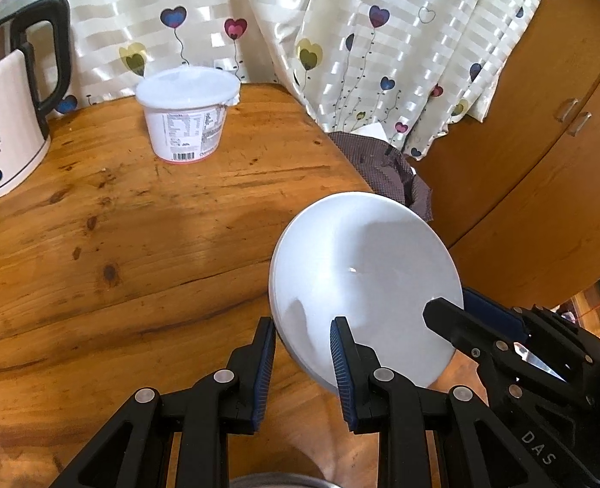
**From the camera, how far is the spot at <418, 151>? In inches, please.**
31in

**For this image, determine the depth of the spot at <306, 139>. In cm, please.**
37cm

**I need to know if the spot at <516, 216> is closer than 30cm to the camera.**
No

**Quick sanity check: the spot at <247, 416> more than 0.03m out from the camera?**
Yes

